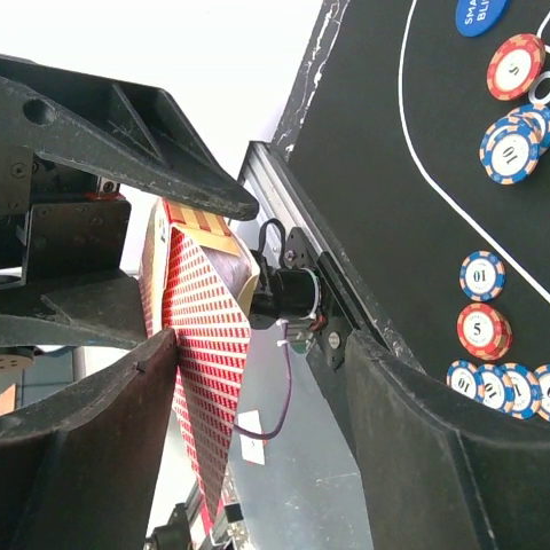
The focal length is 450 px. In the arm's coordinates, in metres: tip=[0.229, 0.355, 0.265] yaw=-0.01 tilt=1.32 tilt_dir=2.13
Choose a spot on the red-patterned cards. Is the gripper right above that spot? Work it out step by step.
Red-patterned cards: at (202, 344)
Spot straight below the gripper: (260, 339)
Gap right in the picture ≈ 0.011 m, ignoring height (the point only appears left of the landing spot because of the viewpoint)
Gap up in the picture ≈ -0.001 m
Picture right, in the arm's axes = (cos(yaw), sin(yaw)) = (cos(-0.01), sin(-0.01)) = (1.000, -0.010)
Picture up, in the arm's axes = (-sin(yaw), cos(yaw)) = (0.010, 1.000)
Move = gap right · picture right + gap up · picture up = 0.011 · (1.000, -0.010) + (-0.001) · (0.010, 1.000) = (0.011, -0.001) m
Goal = tip + move = (0.229, 0.355) + (0.011, -0.001) = (0.240, 0.354) m
Distance to move = √(0.011² + (-0.001)²) = 0.011 m
Lined up (within 0.02 m)? 0.011 < 0.02, so yes
